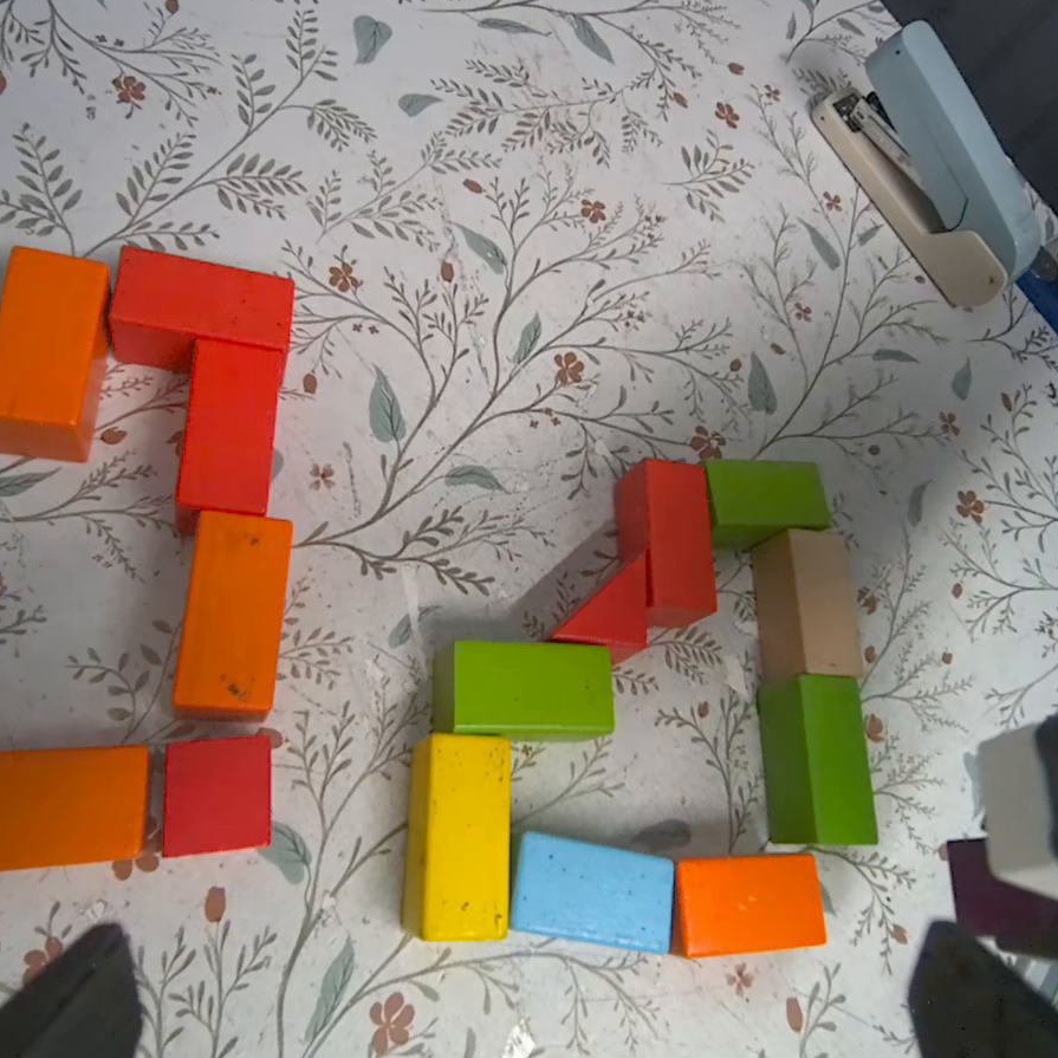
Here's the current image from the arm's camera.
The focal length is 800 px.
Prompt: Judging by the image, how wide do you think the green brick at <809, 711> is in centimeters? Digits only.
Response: 4.1

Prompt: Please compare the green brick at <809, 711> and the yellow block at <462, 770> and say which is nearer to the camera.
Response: yellow block

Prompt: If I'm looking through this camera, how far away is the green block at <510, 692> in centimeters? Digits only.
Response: 27.4

